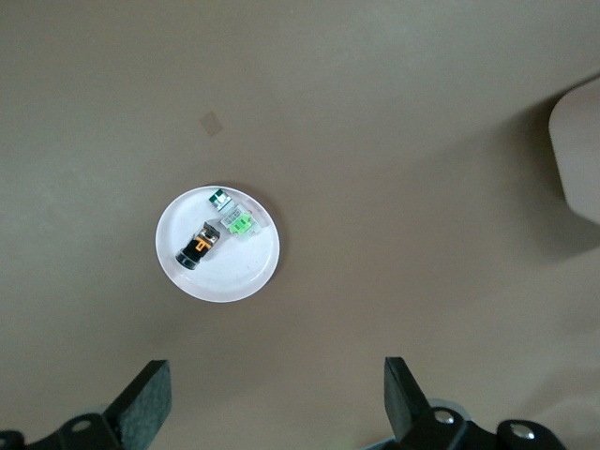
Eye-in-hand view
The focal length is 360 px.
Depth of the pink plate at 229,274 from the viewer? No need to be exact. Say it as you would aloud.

Twenty-three inches.

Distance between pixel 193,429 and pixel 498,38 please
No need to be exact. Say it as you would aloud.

Thirty-two inches.

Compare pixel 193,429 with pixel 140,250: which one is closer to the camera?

Pixel 140,250.

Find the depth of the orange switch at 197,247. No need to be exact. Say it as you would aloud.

Twenty-one inches.

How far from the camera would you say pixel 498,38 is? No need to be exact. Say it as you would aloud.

Nineteen inches.

